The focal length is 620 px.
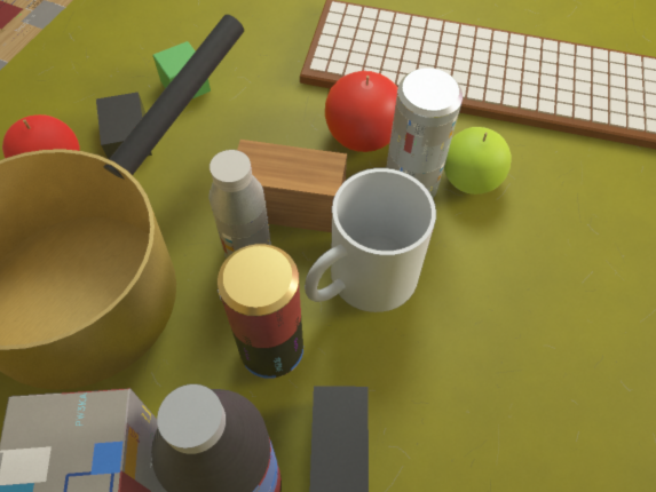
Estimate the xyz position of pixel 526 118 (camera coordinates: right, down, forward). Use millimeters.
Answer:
(209, -134, 645)

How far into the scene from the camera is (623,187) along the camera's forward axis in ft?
2.019

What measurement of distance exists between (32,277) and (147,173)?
14.1 centimetres

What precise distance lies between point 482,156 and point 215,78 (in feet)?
1.005

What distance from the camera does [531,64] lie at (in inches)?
26.68

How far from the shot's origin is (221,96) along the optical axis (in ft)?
2.200

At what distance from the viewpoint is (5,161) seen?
0.505 meters

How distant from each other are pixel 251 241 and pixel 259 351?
0.109 metres

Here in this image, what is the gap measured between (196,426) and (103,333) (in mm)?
189

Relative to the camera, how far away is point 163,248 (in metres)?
0.505

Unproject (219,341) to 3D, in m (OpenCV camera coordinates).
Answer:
(-0.091, 0.081, 0.530)

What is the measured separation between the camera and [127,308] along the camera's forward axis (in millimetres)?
459

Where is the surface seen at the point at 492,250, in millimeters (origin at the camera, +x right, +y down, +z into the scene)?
(155, 4, 577)

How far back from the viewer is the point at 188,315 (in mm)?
542

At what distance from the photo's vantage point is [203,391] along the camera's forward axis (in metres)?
0.304

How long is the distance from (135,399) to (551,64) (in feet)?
1.830

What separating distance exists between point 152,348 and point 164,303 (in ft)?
0.133

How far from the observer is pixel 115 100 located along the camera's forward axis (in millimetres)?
629
